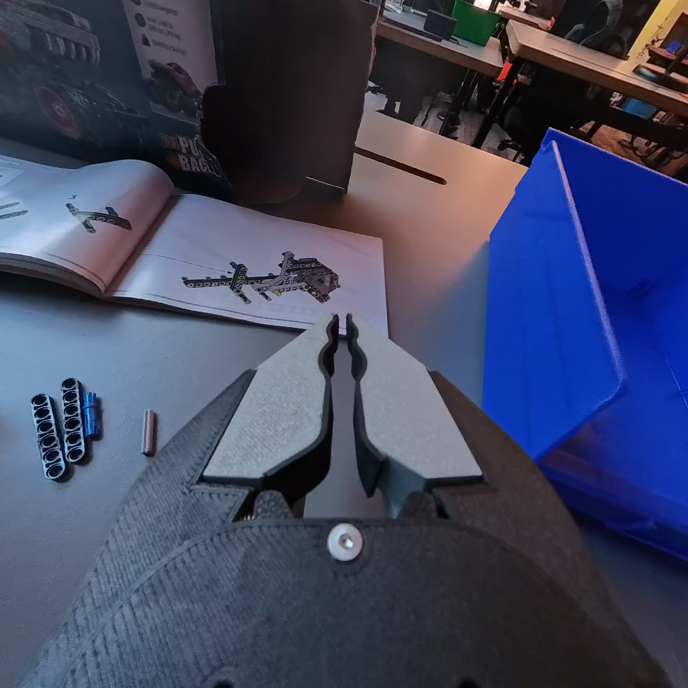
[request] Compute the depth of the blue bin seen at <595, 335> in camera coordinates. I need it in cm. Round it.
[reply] 12cm
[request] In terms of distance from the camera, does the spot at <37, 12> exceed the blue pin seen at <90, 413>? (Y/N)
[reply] Y
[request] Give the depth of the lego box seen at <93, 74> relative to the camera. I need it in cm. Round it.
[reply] 21cm
